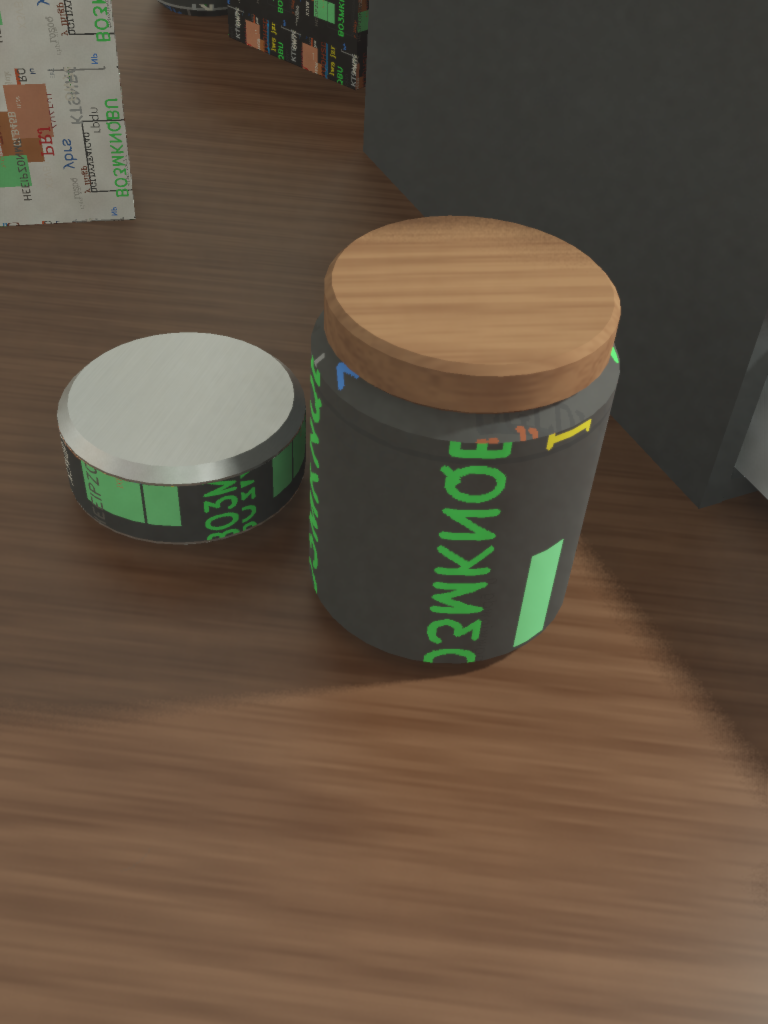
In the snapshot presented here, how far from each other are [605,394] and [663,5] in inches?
5.90

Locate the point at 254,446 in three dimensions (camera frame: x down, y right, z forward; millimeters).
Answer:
(-21, -42, 349)

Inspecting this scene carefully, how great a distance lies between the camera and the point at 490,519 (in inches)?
11.15

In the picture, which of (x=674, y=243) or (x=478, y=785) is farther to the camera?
(x=674, y=243)

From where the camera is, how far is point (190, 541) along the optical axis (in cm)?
35.7

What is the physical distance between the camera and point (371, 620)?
319 mm

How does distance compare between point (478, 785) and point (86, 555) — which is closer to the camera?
point (478, 785)

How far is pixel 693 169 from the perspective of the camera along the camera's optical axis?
0.349 metres

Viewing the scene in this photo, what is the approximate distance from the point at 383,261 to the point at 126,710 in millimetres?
149

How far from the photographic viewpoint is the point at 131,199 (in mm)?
520

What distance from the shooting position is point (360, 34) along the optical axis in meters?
0.642

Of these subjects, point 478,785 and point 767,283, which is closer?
point 478,785

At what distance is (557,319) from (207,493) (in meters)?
0.132

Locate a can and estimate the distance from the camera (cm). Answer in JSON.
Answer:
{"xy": [183, 437], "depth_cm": 35.0}

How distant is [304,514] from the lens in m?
0.377

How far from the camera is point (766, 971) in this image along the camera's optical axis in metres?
0.264

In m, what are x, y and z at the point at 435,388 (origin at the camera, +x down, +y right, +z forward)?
(-0.030, 0.013, 0.259)

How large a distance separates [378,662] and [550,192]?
215 mm
